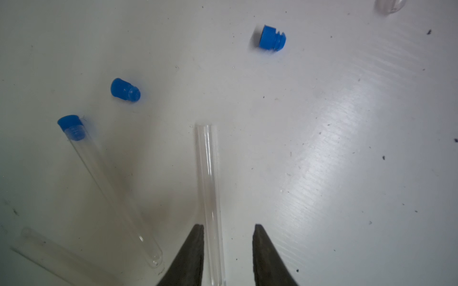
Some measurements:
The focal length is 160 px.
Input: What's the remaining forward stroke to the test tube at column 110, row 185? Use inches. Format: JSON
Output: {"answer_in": 2.5}
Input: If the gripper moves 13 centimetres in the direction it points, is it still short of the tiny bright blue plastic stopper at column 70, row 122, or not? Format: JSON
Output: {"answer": false}
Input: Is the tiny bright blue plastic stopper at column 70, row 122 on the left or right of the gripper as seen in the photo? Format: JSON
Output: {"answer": "left"}
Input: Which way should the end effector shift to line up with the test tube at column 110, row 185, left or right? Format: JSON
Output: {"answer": "left"}
